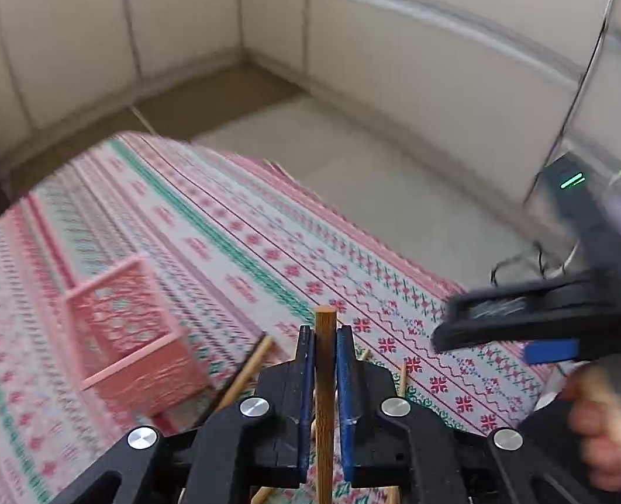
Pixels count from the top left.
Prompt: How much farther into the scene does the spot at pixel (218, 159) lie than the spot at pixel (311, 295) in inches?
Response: 5.2

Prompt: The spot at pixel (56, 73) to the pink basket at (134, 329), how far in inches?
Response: 41.0

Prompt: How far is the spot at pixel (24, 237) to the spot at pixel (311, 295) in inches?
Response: 15.5

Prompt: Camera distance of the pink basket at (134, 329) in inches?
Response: 10.8

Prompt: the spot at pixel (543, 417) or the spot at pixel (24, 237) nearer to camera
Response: spot at pixel (543, 417)

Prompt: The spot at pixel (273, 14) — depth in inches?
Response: 38.2

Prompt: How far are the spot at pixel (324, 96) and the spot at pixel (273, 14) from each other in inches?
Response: 13.0

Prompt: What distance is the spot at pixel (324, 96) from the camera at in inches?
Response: 42.0

